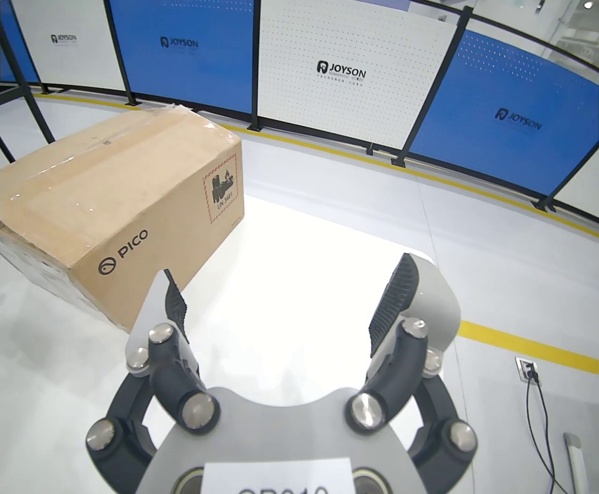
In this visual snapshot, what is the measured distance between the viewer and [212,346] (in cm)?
31.7

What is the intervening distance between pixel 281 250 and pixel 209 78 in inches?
95.39

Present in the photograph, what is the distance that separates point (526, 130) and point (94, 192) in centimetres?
286.0

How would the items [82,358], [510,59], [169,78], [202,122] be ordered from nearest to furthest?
[82,358] < [202,122] < [510,59] < [169,78]

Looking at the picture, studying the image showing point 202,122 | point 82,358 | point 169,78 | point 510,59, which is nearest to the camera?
point 82,358

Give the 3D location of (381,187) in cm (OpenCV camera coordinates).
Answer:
(71.9, -44.9, 182.7)

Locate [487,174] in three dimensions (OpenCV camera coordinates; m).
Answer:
(1.903, -0.679, 2.109)

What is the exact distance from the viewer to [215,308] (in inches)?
13.88

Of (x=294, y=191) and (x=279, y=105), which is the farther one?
(x=279, y=105)

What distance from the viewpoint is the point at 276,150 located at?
202.3cm

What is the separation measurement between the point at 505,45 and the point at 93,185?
2597 millimetres

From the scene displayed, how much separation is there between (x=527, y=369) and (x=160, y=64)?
3.49 meters

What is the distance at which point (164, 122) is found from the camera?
14.24 inches

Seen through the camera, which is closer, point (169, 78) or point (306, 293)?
point (306, 293)

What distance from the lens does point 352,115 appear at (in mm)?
2091

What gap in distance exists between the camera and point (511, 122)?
177.3 centimetres

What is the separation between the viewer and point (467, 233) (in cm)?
158.9

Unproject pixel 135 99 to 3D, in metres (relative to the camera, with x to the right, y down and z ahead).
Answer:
(-1.700, -1.555, 2.347)

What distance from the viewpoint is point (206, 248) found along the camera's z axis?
388 millimetres

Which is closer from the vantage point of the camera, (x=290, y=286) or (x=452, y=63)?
(x=290, y=286)

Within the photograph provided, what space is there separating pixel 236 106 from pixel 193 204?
2.38 metres

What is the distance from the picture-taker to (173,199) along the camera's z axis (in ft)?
0.91

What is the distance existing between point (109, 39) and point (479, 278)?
364.4 cm
